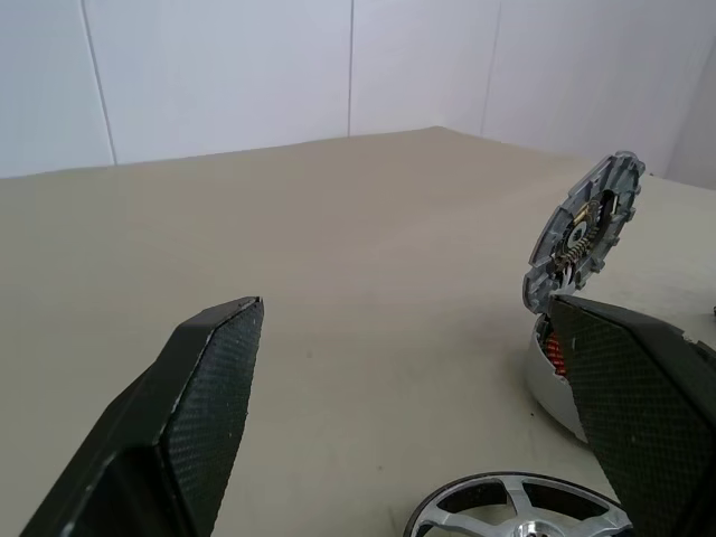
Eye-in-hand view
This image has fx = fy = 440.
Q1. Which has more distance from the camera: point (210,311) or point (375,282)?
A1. Point (375,282).

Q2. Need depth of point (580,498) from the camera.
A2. Roughly 15.9 cm.

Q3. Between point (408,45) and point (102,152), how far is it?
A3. Roughly 53.0 cm.

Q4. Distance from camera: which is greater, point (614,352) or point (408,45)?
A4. Point (408,45).

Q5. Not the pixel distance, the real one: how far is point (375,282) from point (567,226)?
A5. Roughly 14.8 cm.

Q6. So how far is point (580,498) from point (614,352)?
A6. Roughly 11.4 cm.

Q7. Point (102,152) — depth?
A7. Roughly 52.3 cm.

